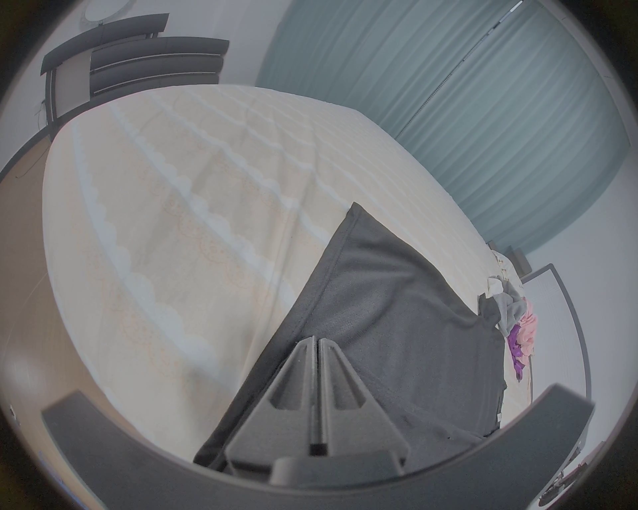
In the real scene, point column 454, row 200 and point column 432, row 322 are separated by 61.9 in, point to point.
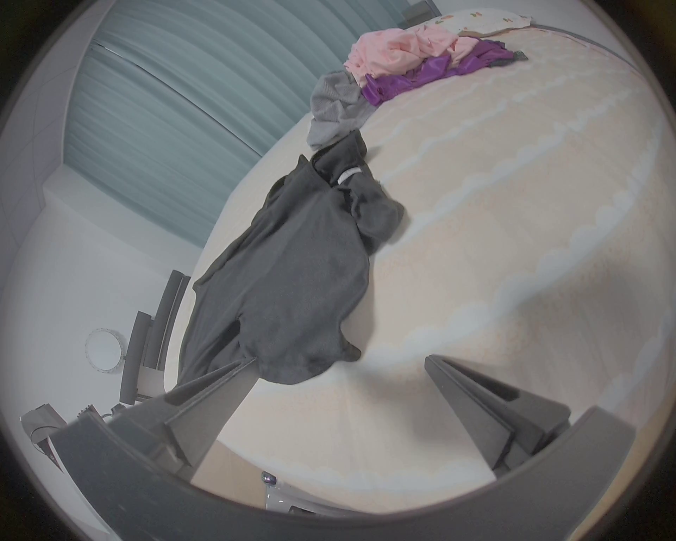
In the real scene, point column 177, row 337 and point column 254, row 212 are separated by 24.4 in, point to point.
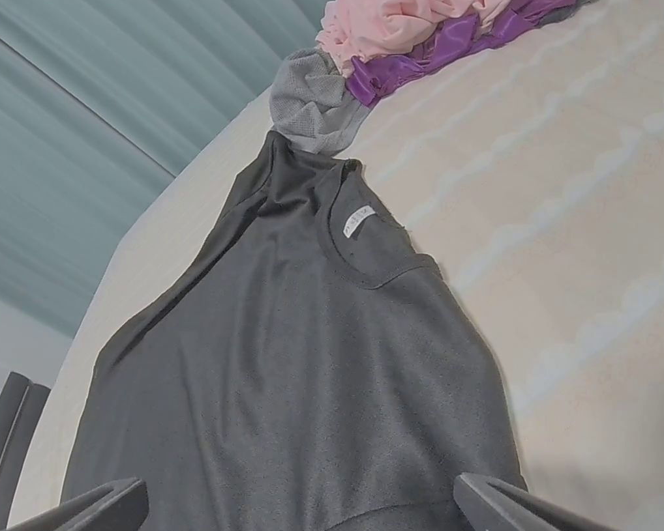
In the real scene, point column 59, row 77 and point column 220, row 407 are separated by 71.5 in, point to point.
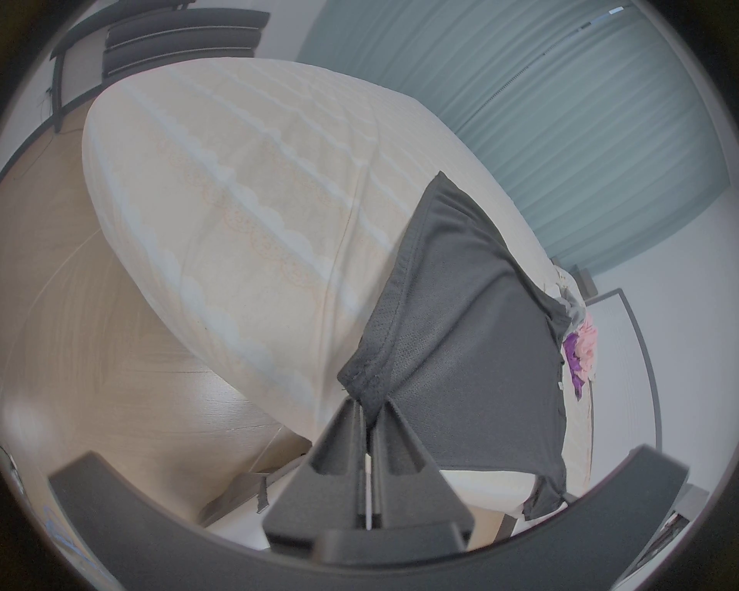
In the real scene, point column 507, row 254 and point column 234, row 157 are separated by 15.8 in, point to point.
